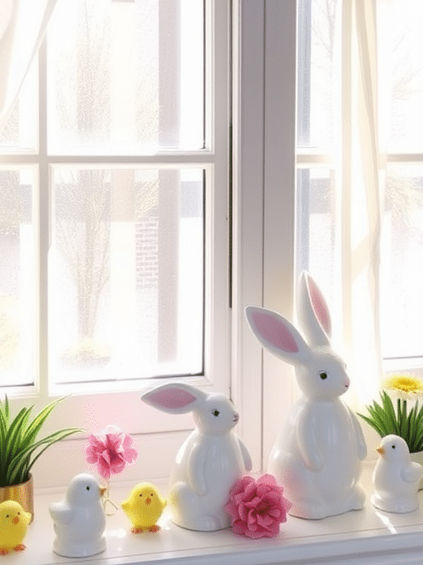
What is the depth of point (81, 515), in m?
1.295
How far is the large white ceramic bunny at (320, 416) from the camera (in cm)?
140.6
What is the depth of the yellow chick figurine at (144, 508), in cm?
135.9
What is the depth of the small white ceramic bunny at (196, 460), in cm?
136.9
